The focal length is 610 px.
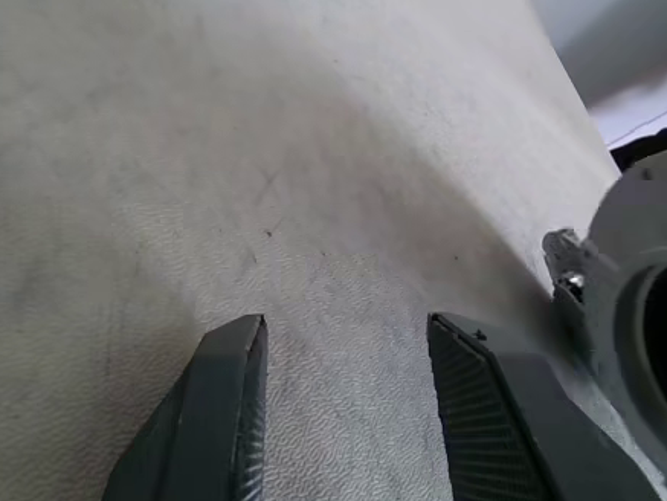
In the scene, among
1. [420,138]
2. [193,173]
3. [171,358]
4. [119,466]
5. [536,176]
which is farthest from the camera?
[536,176]

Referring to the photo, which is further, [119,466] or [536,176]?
[536,176]

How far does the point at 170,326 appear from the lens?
0.346 feet

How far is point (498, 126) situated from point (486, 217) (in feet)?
0.32

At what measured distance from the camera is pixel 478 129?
290mm

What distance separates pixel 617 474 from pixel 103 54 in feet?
0.41

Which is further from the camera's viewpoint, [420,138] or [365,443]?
[420,138]

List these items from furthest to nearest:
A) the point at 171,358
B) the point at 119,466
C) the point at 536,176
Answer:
the point at 536,176
the point at 171,358
the point at 119,466

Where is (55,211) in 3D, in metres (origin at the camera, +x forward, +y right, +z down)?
(0.102, -0.048, -0.007)

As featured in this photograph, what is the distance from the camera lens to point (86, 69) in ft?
0.41

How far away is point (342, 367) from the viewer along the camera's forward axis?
13.1 centimetres

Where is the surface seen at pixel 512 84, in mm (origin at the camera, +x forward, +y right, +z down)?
(386, 109, -102)

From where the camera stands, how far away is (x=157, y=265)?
110mm

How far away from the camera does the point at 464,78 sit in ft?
1.05

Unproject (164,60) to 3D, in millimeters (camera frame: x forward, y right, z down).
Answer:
(145, -41, -46)

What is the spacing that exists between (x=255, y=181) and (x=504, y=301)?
0.343ft

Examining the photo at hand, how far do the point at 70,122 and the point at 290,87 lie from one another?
83 millimetres

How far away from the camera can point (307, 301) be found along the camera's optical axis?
13.4 cm

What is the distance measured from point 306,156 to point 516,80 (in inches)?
10.76

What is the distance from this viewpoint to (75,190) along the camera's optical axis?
0.350 ft

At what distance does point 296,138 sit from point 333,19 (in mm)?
89

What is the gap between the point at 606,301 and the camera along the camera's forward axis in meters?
0.17

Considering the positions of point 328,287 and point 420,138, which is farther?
point 420,138
